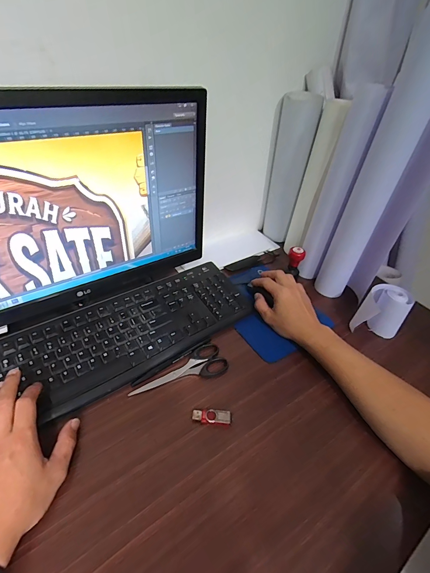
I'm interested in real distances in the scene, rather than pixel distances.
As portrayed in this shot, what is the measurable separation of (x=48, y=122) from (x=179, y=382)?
0.367 m

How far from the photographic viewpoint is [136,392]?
17.06 inches

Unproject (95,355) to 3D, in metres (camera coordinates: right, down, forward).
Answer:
(-0.179, 0.103, 0.449)

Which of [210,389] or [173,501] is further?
[210,389]

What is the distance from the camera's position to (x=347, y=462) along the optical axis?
39.0 cm

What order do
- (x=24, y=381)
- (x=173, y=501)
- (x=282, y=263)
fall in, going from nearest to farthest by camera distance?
(x=173, y=501), (x=24, y=381), (x=282, y=263)

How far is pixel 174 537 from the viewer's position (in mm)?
319

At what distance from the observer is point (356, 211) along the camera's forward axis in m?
0.543

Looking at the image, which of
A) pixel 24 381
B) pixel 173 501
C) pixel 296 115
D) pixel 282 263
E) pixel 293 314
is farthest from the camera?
pixel 282 263

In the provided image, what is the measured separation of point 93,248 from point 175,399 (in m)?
0.248

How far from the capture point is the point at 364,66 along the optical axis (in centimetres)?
60.3

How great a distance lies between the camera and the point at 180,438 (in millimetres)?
392

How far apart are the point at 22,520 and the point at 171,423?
0.582 ft

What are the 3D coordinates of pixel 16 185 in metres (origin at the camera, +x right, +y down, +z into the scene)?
(-0.223, -0.113, 0.338)

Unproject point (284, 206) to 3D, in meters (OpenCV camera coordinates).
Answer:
(0.167, -0.194, 0.724)

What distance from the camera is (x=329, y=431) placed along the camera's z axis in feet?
1.367

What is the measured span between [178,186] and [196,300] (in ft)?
0.666

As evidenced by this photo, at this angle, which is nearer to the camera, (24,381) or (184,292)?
(24,381)

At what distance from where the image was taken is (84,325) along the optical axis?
0.480 m

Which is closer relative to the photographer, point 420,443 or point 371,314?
point 420,443

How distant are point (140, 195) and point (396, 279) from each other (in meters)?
0.604

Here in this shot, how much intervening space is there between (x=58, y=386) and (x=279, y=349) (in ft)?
1.123

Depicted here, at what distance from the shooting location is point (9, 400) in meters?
0.346
